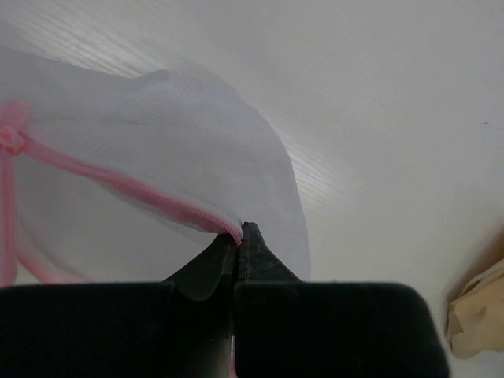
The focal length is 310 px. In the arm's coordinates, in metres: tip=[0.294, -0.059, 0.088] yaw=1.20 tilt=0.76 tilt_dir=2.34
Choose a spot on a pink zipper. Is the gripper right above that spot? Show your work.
Pink zipper: pixel (14, 141)
Spot straight below the gripper: (207, 196)
Offset right in the picture: about -0.106 m
Offset up in the picture: about 0.040 m
Picture right, in the arm's axes = (cos(yaw), sin(yaw)) = (cos(1.20), sin(1.20)) = (0.362, 0.932)
Picture up, in the arm's axes = (-sin(yaw), cos(yaw)) = (-0.932, 0.362)
Move = offset right * picture right + offset up * picture up = -0.106 * (0.362, 0.932) + 0.040 * (-0.932, 0.362) = (-0.076, -0.084) m
New position = tip + move = (0.294, -0.059) + (-0.076, -0.084) = (0.218, -0.143) m
Length of the move = sqrt((-0.076)^2 + (-0.084)^2) = 0.113 m
Lined up (within 0.02 m)? 0.113 >= 0.02, so no
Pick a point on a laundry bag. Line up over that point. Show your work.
Laundry bag: pixel (124, 169)
Spot straight below the gripper: (207, 196)
Offset right in the picture: about -0.051 m
Offset up in the picture: about 0.022 m
Picture right, in the arm's axes = (cos(yaw), sin(yaw)) = (cos(1.20), sin(1.20)) = (0.362, 0.932)
Picture up, in the arm's axes = (-sin(yaw), cos(yaw)) = (-0.932, 0.362)
Move = offset right * picture right + offset up * picture up = -0.051 * (0.362, 0.932) + 0.022 * (-0.932, 0.362) = (-0.039, -0.040) m
New position = tip + move = (0.294, -0.059) + (-0.039, -0.040) = (0.255, -0.099) m
Length of the move = sqrt((-0.039)^2 + (-0.040)^2) = 0.056 m
Lined up already (within 0.02 m)? 0.056 >= 0.02, so no
